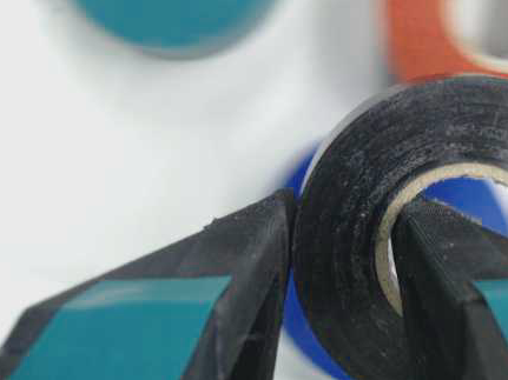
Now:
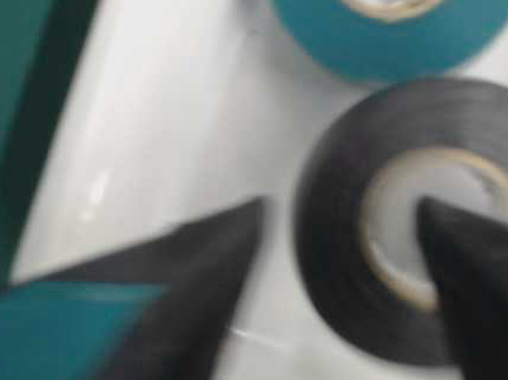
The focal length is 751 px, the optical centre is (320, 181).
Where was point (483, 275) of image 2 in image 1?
on the gripper
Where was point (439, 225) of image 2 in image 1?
on the gripper
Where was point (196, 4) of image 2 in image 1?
out of view
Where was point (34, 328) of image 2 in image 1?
on the gripper
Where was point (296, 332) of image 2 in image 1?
hidden
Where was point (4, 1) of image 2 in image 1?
out of view
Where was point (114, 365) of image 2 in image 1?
on the gripper
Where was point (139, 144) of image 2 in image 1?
out of view
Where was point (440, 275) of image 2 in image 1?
on the gripper
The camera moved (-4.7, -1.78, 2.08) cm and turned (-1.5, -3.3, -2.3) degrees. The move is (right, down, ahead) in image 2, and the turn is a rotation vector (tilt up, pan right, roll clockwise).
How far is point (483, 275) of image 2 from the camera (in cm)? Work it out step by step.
Same point in image 1: it moves with the camera, so can't triangulate
Depth by eye ≈ 11.4 cm
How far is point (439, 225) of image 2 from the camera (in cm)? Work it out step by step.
Same point in image 1: it moves with the camera, so can't triangulate
Depth by eye ≈ 14.3 cm
